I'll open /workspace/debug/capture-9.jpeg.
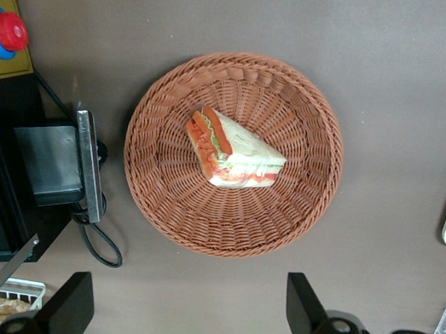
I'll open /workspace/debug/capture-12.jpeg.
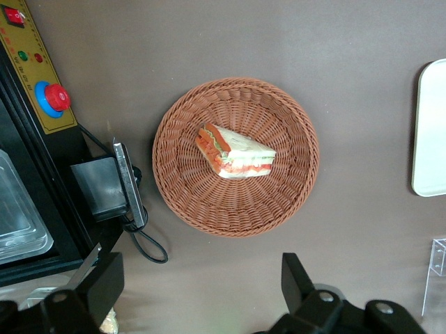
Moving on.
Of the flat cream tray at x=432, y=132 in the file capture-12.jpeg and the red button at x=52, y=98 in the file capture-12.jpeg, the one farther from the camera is the flat cream tray.
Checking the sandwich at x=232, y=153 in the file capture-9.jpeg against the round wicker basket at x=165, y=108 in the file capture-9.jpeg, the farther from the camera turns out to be the round wicker basket.
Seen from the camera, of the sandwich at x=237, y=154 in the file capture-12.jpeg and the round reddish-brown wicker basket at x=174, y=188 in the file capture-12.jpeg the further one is the round reddish-brown wicker basket.
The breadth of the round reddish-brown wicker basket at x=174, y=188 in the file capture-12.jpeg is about 0.291 m.
